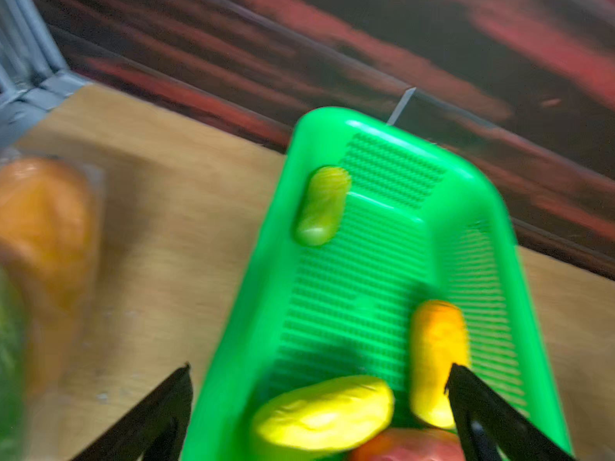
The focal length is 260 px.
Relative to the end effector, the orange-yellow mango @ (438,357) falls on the right.
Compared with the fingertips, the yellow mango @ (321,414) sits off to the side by 4 millimeters right.
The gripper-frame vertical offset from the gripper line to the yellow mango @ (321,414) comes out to 125 millimeters down.
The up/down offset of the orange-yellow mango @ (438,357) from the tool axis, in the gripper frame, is 121 millimeters down.
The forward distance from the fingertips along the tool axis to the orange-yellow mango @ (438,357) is 105 millimeters.
